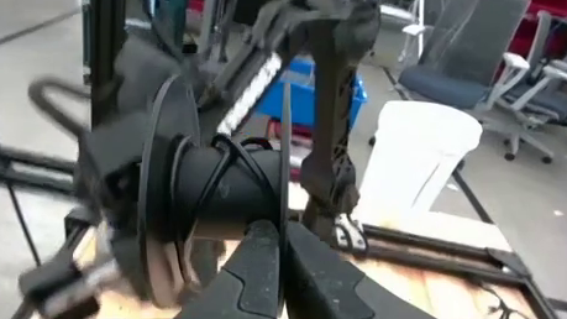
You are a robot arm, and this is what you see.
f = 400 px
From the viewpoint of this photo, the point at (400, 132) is 6 ft away.
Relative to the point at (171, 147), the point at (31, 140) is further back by 6 ft.
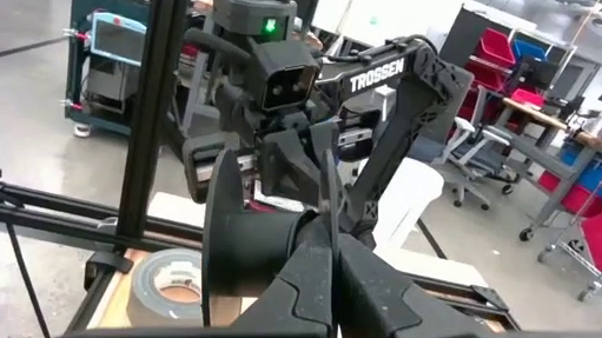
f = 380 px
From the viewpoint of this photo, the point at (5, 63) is 10 ft away.
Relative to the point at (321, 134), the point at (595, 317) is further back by 7 ft.
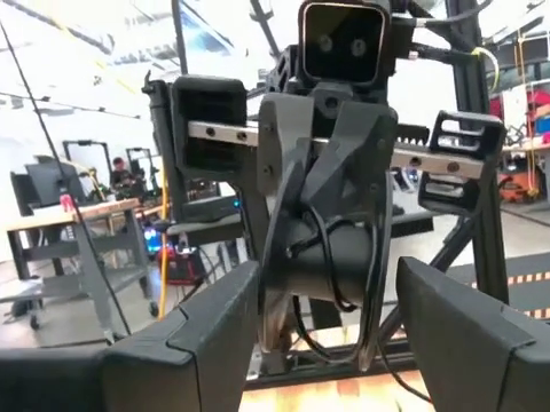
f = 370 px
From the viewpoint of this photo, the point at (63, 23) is 14 ft away.
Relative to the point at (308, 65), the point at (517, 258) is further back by 8 ft.
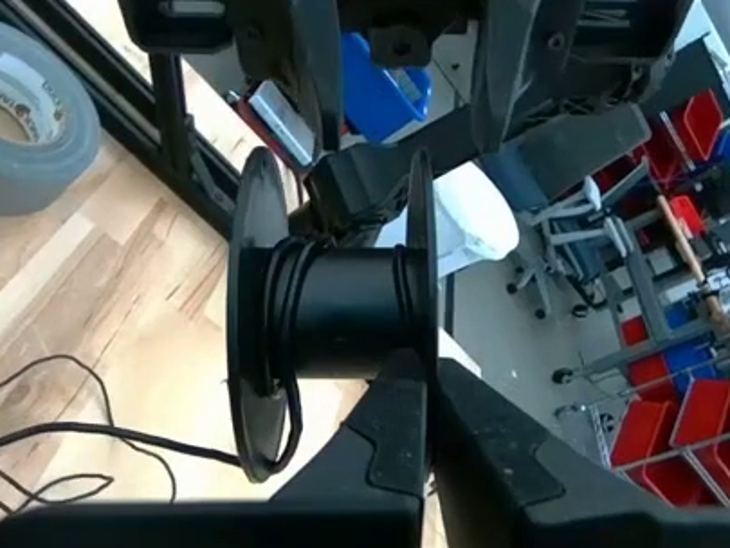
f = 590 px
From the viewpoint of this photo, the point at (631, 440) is 10 ft away.
